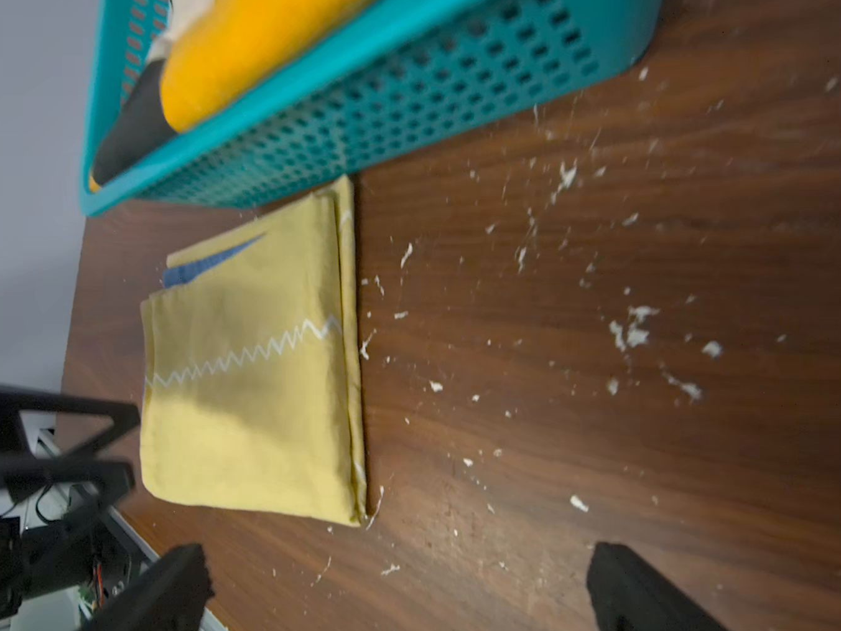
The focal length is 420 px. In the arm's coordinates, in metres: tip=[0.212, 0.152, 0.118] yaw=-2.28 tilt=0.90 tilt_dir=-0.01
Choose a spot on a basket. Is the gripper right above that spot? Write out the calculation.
Basket: at (487, 36)
Where the gripper would land: (531, 500)
Error right in the image ≈ 0.018 m, after correcting for the viewing angle (in raw pixels, the point is left of the landing spot)
Error up in the image ≈ 0.146 m
Image right, in the arm's axes = (cos(yaw), sin(yaw)) = (cos(-2.28), sin(-2.28)) = (-0.651, -0.759)
Image up, in the arm's axes = (-sin(yaw), cos(yaw)) = (0.759, -0.651)
Move = error right × image right + error up × image up = 0.018 × (-0.651, -0.759) + 0.146 × (0.759, -0.651) = (0.099, -0.109) m
Goal = tip + move = (0.212, 0.152) + (0.099, -0.109) = (0.311, 0.043) m
Length of the move = √(0.099² + (-0.109)²) = 0.147 m
Lined up (within 0.02 m)? 0.147 ≥ 0.02, so no
